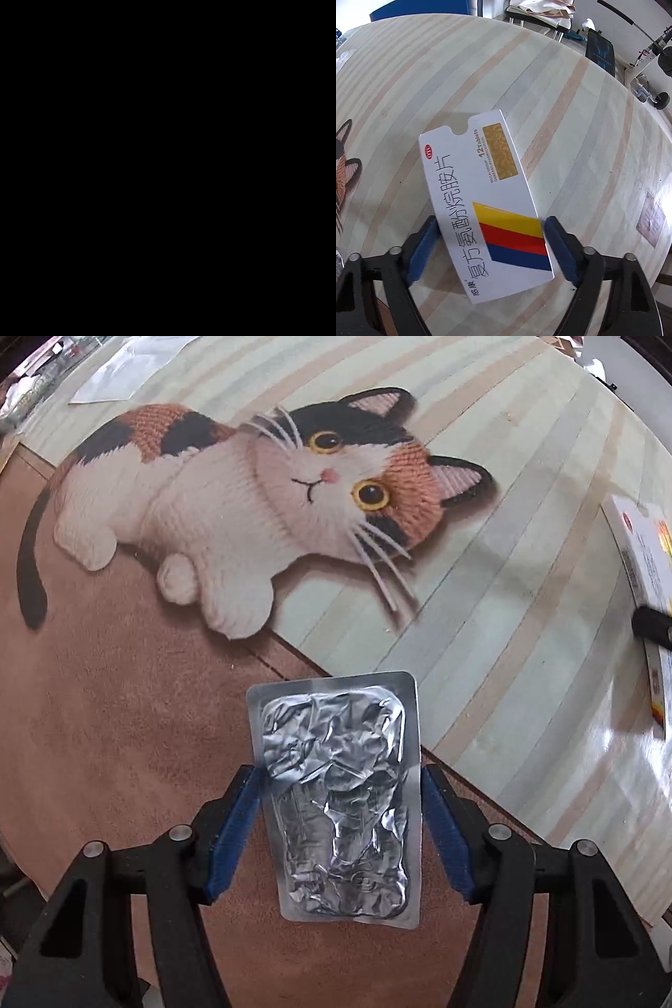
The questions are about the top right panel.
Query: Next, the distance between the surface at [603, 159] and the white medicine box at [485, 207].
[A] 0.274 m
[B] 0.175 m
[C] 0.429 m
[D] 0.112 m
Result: [D]
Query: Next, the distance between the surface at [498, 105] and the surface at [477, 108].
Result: 0.017 m
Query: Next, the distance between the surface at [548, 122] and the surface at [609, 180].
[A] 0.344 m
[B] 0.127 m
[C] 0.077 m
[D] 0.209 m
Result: [C]
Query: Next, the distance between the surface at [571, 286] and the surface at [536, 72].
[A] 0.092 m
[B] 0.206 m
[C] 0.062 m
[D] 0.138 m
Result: [B]
